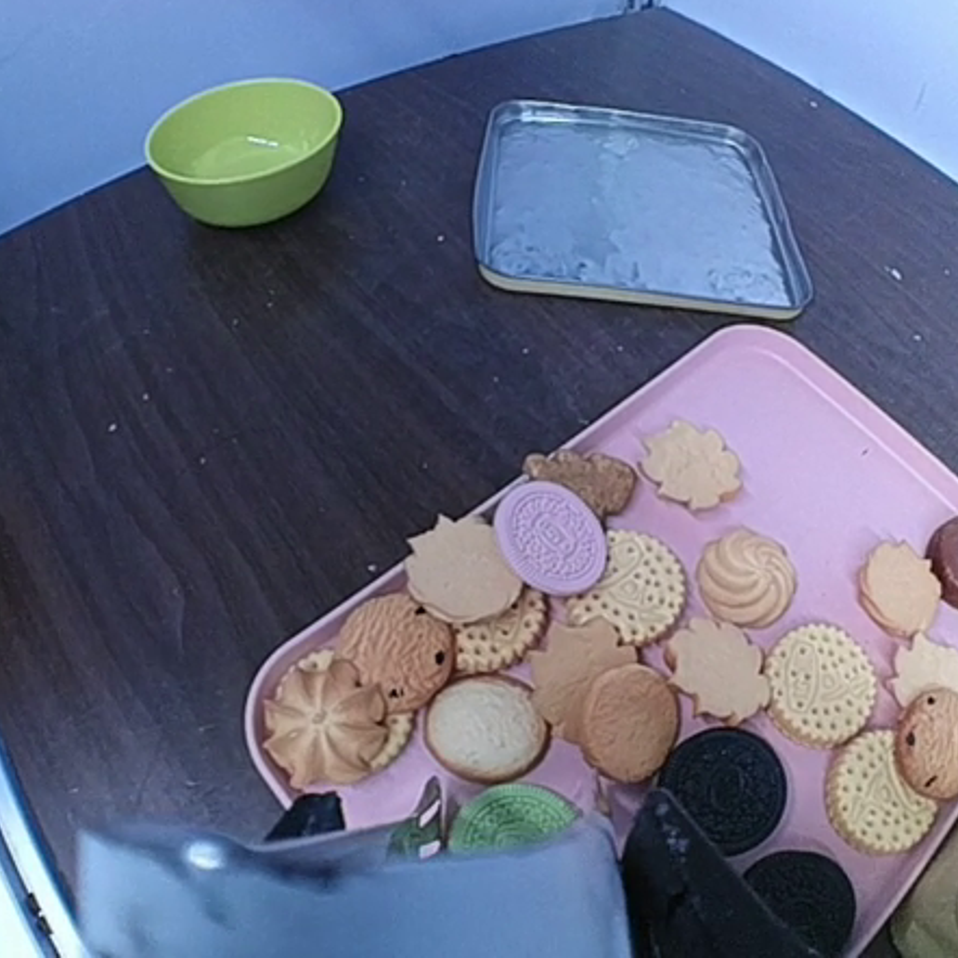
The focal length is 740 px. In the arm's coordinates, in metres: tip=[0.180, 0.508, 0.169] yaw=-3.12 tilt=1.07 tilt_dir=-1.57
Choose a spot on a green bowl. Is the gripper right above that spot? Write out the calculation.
Green bowl: pixel (241, 154)
Spot straight below the gripper: (472, 881)
Gap right in the picture ≈ -0.140 m
Gap up in the picture ≈ 0.376 m
Picture right, in the arm's axes = (cos(yaw), sin(yaw)) = (cos(-3.12), sin(-3.12)) = (-1.000, -0.022)
Picture up, in the arm's axes = (-sin(yaw), cos(yaw)) = (0.022, -1.000)
Move = gap right × picture right + gap up × picture up = -0.140 × (-1.000, -0.022) + 0.376 × (0.022, -1.000) = (0.148, -0.373) m
Target = tip + move = (0.180, 0.508) + (0.148, -0.373) = (0.328, 0.135) m
Distance to move = √(0.148² + (-0.373)²) = 0.401 m
Lined up (within 0.02 m)? 0.401 ≥ 0.02, so no
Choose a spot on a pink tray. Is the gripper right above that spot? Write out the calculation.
Pink tray: pixel (839, 482)
Spot straight below the gripper: (472, 881)
Gap right in the picture ≈ 0.167 m
Gap up in the picture ≈ 0.155 m
Picture right, in the arm's axes = (cos(yaw), sin(yaw)) = (cos(-3.12), sin(-3.12)) = (-1.000, -0.022)
Picture up, in the arm's axes = (-sin(yaw), cos(yaw)) = (0.022, -1.000)
Move = gap right × picture right + gap up × picture up = 0.167 × (-1.000, -0.022) + 0.155 × (0.022, -1.000) = (-0.164, -0.159) m
Target = tip + move = (0.180, 0.508) + (-0.164, -0.159) = (0.016, 0.349) m
Distance to move = √((-0.164)² + (-0.159)²) = 0.228 m
Lined up (within 0.02 m)? 0.228 ≥ 0.02, so no
